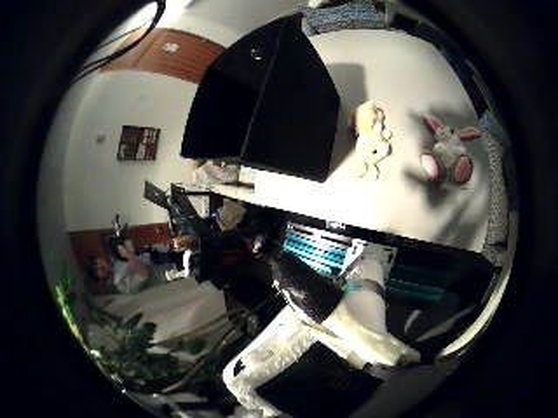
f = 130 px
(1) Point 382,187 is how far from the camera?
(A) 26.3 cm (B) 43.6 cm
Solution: (A)
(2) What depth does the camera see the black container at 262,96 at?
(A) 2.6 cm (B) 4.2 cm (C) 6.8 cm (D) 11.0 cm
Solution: (D)
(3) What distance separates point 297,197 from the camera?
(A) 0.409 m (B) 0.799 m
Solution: (A)
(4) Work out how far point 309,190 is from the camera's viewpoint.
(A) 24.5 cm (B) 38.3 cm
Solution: (B)
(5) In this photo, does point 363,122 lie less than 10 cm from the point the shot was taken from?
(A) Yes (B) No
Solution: (B)
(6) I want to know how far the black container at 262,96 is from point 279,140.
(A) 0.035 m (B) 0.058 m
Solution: (B)
